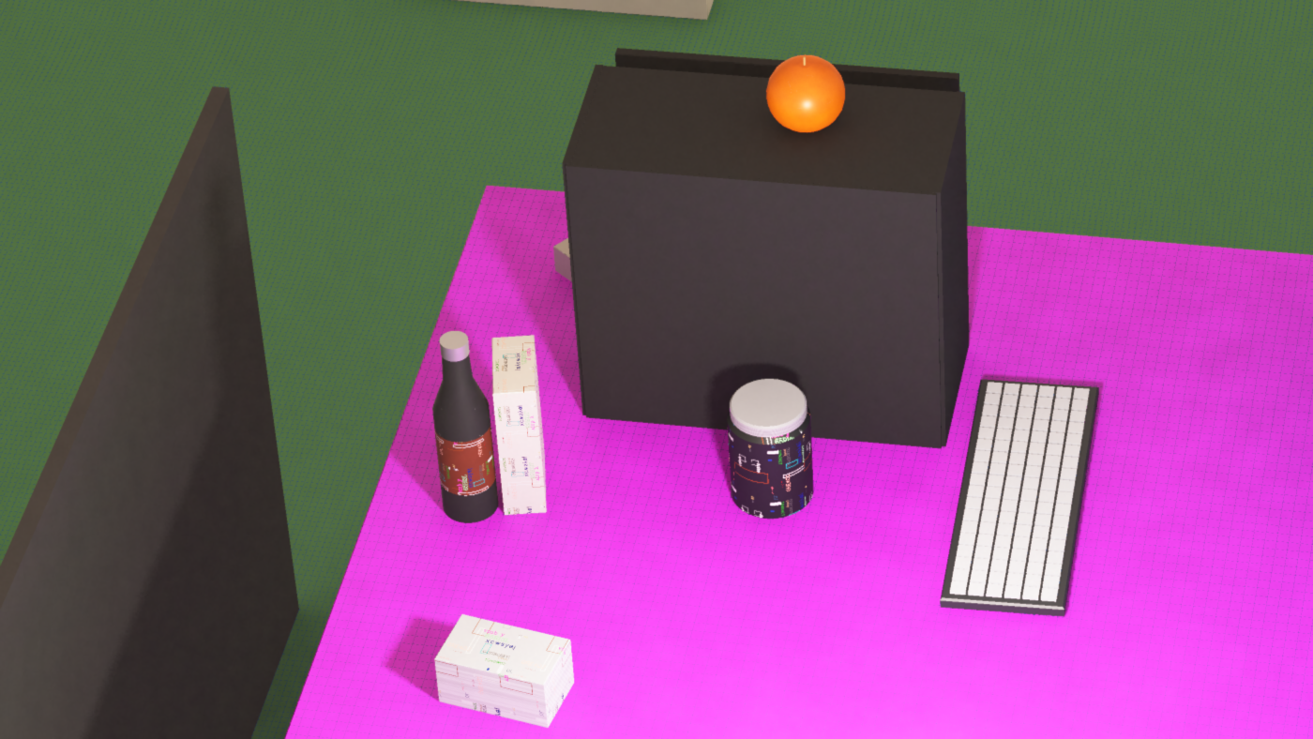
> Is the camera more than 11 feet away from the bottle at (463,437)? (yes/no)
Yes
> Checking: how far is the box at (519,425) from my camera right now? No need to be exact. Write numbers in words.
Seventeen feet
> The jar at (770,449) is less than 40 feet from camera, true? (yes/no)
Yes
> I want to know how far the bottle at (463,437) is from the jar at (770,449). No need to be exact. Write numbers in words.
One foot
> Give me the depth of pixel (306,558). No need to be exact. Write numbers in words.
Twenty-one feet
